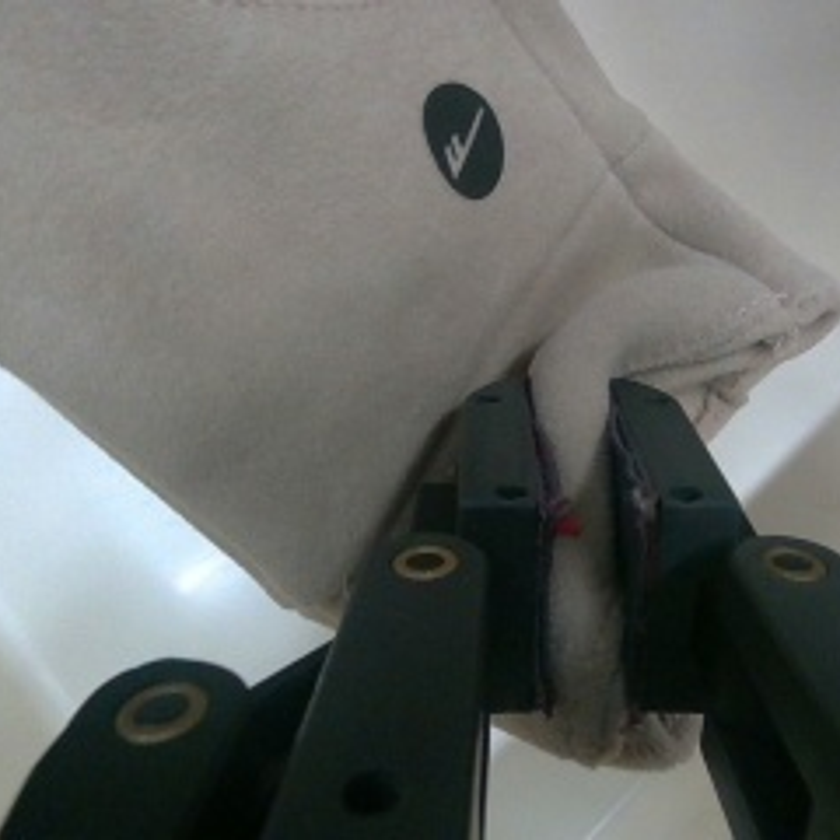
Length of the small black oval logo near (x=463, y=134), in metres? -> around 0.018 metres
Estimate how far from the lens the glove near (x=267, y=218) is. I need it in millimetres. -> around 103 millimetres
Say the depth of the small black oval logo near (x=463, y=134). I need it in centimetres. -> around 11.8 centimetres
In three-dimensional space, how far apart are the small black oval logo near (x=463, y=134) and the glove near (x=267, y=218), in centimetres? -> around 3.5 centimetres
